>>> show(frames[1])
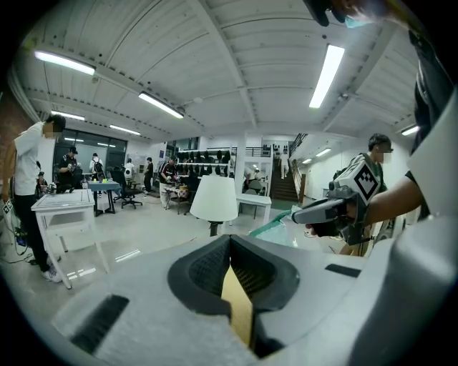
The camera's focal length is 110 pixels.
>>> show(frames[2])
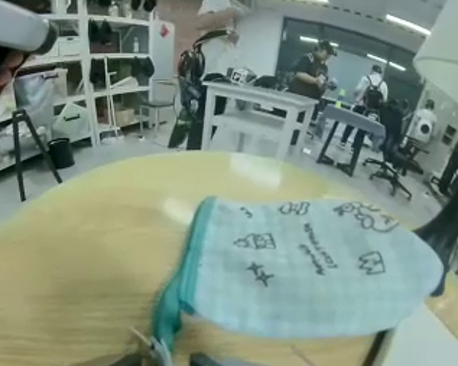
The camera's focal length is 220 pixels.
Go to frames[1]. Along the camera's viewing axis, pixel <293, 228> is 2.34 meters out.
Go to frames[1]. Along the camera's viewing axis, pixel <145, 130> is 3.83 meters out.
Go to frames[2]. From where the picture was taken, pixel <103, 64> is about 2.24 meters away.
